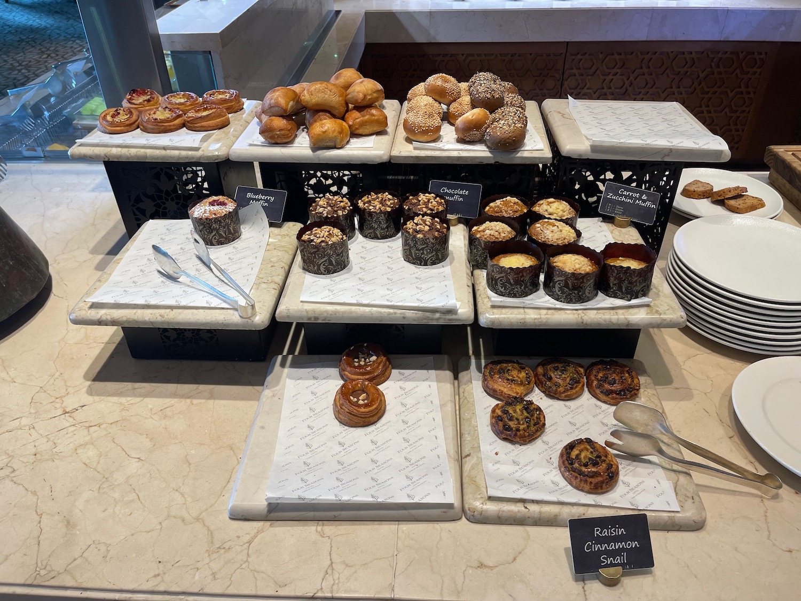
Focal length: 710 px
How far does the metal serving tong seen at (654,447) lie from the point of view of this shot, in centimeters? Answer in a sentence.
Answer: Measured from the camera, the metal serving tong seen at (654,447) is 89 cm away.
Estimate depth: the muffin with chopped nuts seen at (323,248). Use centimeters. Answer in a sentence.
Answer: The distance from the camera to the muffin with chopped nuts seen at (323,248) is 96 cm.
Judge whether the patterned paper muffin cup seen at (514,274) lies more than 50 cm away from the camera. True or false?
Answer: True.
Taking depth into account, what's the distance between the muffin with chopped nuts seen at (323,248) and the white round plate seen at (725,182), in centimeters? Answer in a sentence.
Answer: The actual distance between the muffin with chopped nuts seen at (323,248) and the white round plate seen at (725,182) is close to 86 cm.
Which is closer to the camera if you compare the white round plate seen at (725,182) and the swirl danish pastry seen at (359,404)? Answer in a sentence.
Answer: Between the white round plate seen at (725,182) and the swirl danish pastry seen at (359,404), the lens is nearest to the swirl danish pastry.
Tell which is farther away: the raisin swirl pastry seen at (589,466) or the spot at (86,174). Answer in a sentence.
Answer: Of the raisin swirl pastry seen at (589,466) and the spot at (86,174), the one sitting further away is the spot at (86,174).
